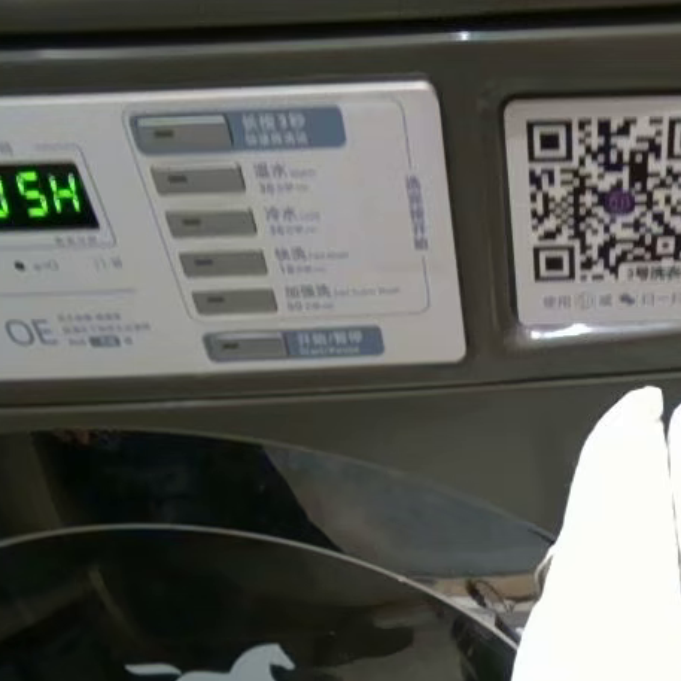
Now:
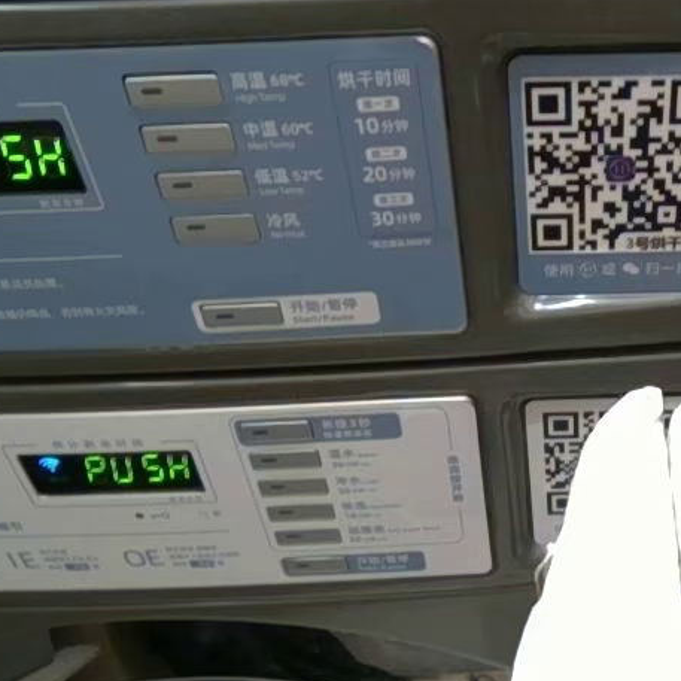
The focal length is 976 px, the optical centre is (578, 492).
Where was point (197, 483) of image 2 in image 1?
[89, 216]
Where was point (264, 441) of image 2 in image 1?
[170, 149]
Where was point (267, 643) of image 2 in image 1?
[200, 476]
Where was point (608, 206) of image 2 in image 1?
out of view
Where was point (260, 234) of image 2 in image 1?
out of view
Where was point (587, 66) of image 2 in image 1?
out of view
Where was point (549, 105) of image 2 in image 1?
out of view
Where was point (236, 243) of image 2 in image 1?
out of view
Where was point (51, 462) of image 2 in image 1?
out of view
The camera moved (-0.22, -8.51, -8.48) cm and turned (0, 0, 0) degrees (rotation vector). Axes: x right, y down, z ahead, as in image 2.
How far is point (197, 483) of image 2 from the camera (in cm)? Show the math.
In image 1: (89, 216)
Lens distortion: small
Corrected for the turn = (89, 216) rotated by (0, 0, 0) degrees = (89, 216)
Disparity in y = 216 - 483 = -267 px
Pixels from centre = 216 - 492 = -276 px
Depth = (focal length × move down - pixels from centre × move ahead) / disparity = (976 × (-8.51) - (-276) × (-8.48)) / (-267) = (-8305.76 - 2340.48) / (-267) = -10646.24 / (-267) = 39.9 cm
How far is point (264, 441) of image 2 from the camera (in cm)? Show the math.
In image 1: (170, 149)
Lens distortion: small
Corrected for the turn = (170, 149) rotated by (0, 0, 0) degrees = (170, 149)
Disparity in y = 149 - 441 = -292 px
Pixels from centre = 149 - 492 = -343 px
Depth = (focal length × move down - pixels from centre × move ahead) / disparity = (976 × (-8.51) - (-343) × (-8.48)) / (-292) = (-8305.76 - 2908.64) / (-292) = -11214.4 / (-292) = 38.4 cm
